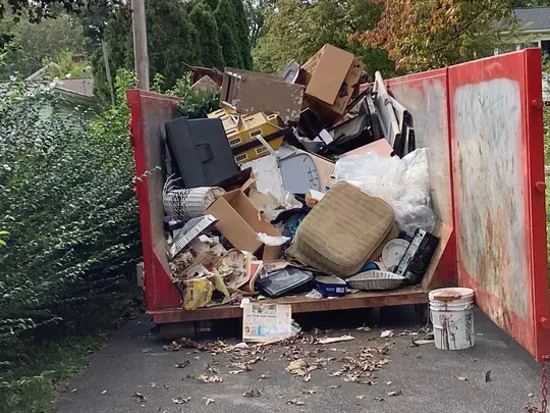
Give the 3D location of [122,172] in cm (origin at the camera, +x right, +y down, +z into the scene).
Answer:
(-135, -30, 702)

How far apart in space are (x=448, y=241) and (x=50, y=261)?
287cm

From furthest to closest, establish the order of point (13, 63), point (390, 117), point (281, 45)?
1. point (281, 45)
2. point (390, 117)
3. point (13, 63)

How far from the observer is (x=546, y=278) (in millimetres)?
4046

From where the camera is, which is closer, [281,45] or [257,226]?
[257,226]

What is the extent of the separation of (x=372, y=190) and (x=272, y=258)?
1.01 meters

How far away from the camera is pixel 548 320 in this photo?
4.10 meters

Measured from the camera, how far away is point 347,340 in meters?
5.69

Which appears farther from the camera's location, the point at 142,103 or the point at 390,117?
the point at 390,117

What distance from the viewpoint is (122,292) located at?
24.3 ft

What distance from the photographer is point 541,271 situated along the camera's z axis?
160 inches

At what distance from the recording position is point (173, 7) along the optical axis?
69.6 ft

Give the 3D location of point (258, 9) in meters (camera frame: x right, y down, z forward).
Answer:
(-1.11, -12.92, 52.05)

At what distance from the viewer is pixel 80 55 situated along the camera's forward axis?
61461 mm

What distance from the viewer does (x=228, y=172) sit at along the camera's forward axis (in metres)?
6.97

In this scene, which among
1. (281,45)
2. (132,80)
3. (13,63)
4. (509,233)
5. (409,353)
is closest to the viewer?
(509,233)

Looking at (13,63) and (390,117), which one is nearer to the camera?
(13,63)

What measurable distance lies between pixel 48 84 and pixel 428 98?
2910 mm

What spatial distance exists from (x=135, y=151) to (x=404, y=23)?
5.75m

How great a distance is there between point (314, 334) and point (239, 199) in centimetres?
142

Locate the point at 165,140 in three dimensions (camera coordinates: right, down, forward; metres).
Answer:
(-0.97, -0.59, 7.01)

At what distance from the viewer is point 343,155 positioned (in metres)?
7.48

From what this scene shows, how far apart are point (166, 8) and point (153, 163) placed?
1572 centimetres
